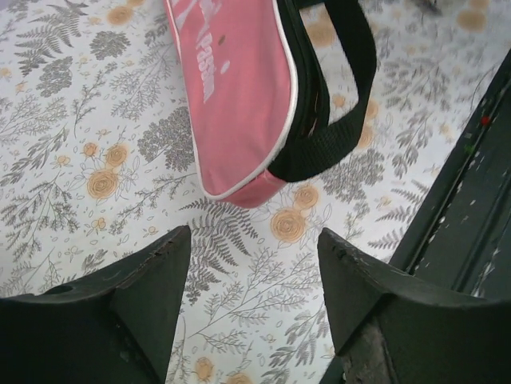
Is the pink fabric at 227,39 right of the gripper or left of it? Left
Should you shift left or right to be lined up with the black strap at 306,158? Right
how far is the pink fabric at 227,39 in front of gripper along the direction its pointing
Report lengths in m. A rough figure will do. 0.15 m
